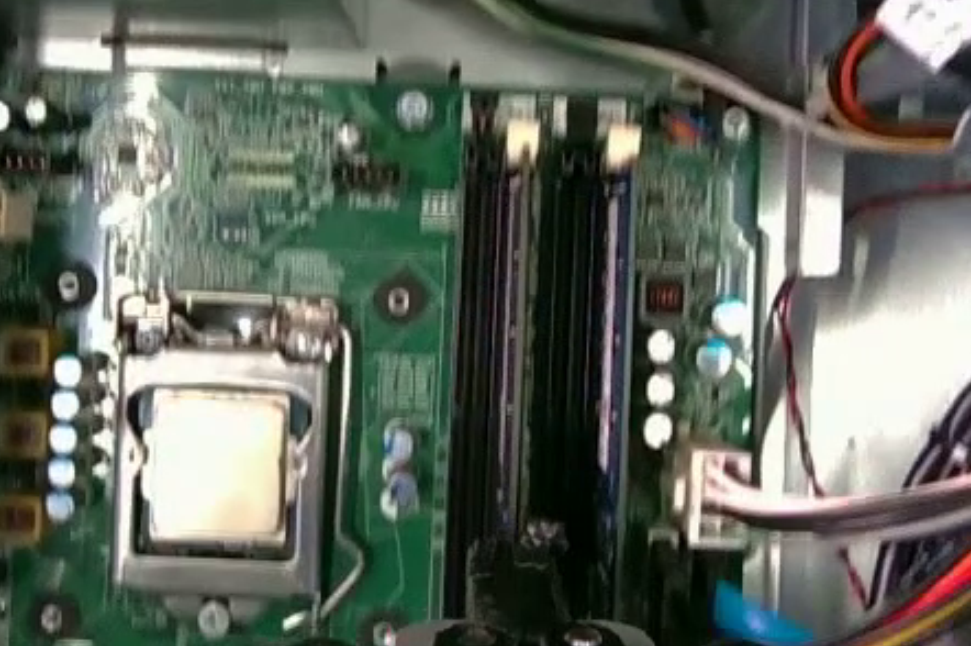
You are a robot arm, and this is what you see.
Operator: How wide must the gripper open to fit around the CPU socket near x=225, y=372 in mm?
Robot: 46
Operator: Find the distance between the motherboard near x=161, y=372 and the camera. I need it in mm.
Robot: 191
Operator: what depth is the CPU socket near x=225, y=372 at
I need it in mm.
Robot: 191
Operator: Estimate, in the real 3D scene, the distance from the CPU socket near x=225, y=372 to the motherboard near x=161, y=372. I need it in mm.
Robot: 14
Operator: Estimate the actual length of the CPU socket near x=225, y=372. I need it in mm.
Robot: 66
